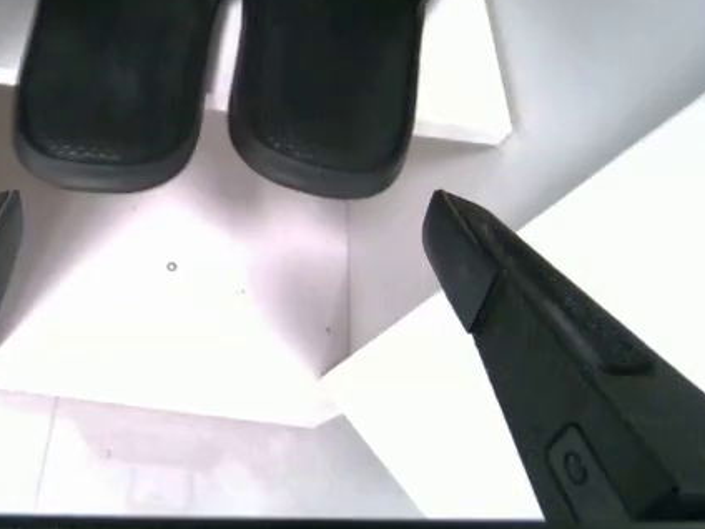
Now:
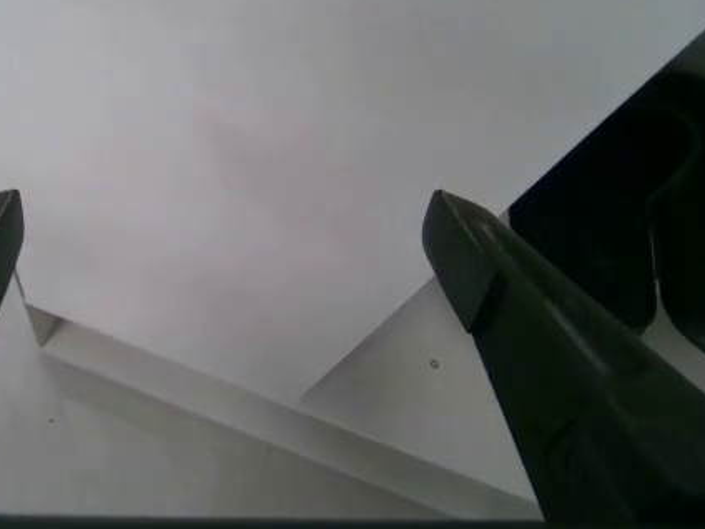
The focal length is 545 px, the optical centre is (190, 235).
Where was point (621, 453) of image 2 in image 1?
on the gripper
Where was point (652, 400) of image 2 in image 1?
on the gripper
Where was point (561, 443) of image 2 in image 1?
on the gripper
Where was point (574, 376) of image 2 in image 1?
on the gripper
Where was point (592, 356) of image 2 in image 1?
on the gripper
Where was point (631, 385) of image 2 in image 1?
on the gripper
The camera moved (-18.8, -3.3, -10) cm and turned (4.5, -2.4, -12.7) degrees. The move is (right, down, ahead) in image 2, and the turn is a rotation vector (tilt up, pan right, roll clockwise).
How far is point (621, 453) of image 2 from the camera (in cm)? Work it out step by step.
Match in image 1: it moves with the camera, so can't triangulate
Depth by eye ≈ 6.8 cm
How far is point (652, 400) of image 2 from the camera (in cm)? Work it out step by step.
Match in image 1: it moves with the camera, so can't triangulate
Depth by eye ≈ 7.1 cm
